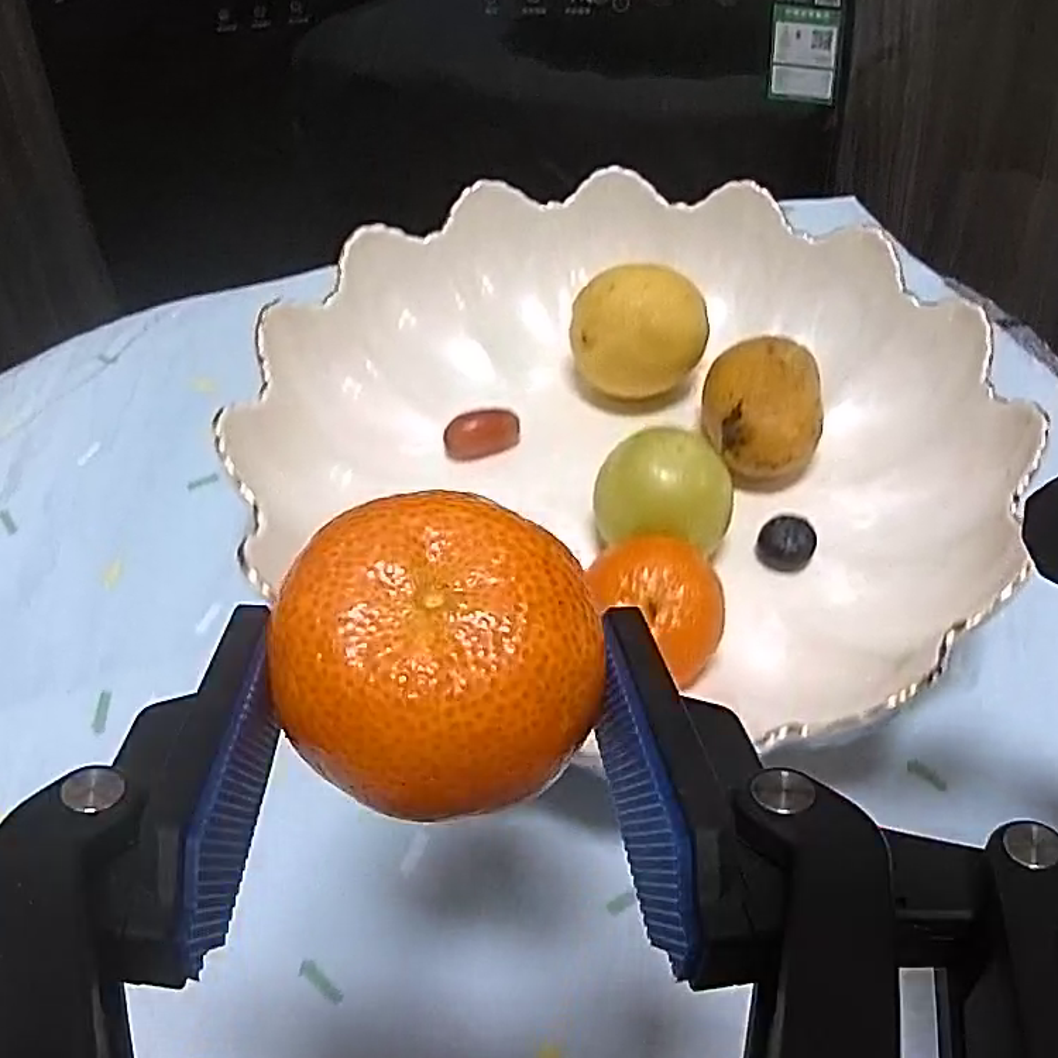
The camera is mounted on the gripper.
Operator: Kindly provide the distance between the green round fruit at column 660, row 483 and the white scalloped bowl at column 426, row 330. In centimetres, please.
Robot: roughly 13.4 centimetres
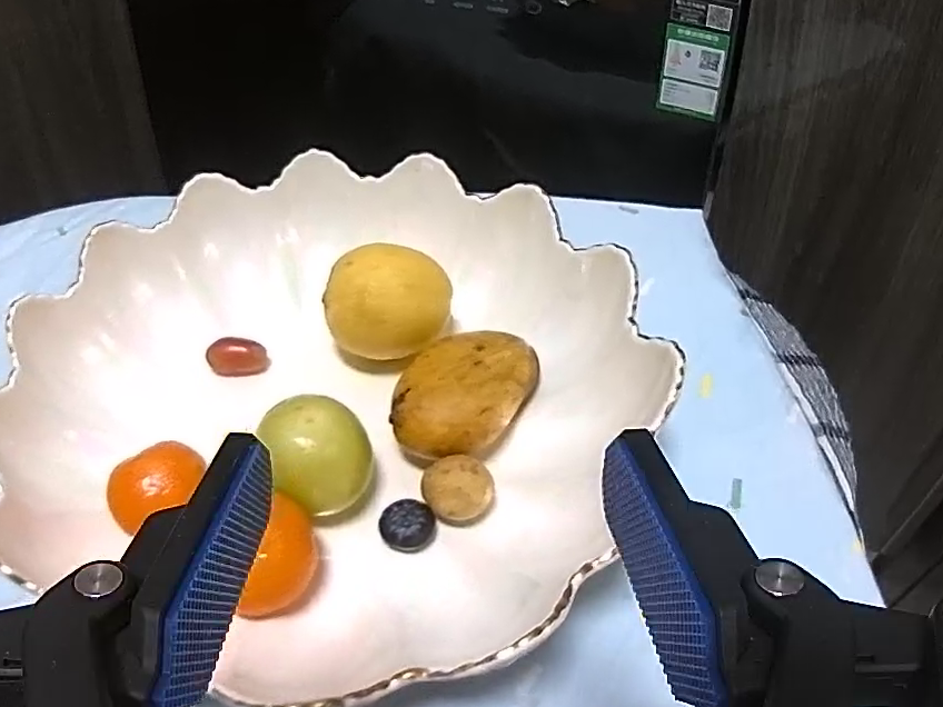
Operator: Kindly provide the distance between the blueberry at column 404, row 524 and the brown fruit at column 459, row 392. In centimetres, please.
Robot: roughly 5.6 centimetres
